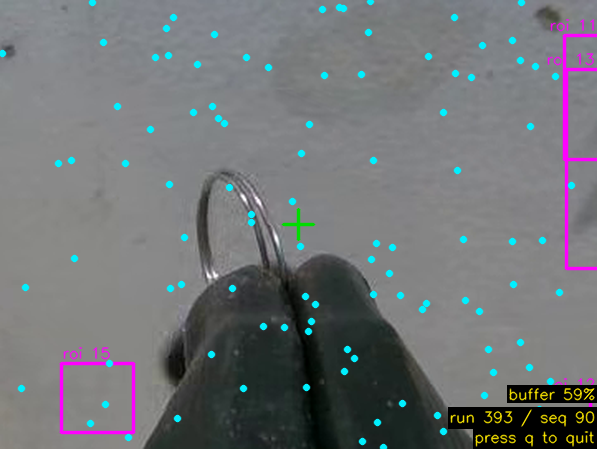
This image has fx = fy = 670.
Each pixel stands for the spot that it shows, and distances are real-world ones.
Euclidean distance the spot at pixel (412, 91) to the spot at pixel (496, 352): 0.116 m
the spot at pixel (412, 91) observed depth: 0.264 m
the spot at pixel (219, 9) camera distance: 0.278 m
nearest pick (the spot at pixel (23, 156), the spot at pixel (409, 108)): The spot at pixel (409, 108)
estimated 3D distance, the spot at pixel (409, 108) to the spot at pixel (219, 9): 0.088 m
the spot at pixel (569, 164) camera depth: 0.254 m
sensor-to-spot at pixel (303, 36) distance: 0.270 m
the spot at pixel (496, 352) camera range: 0.290 m
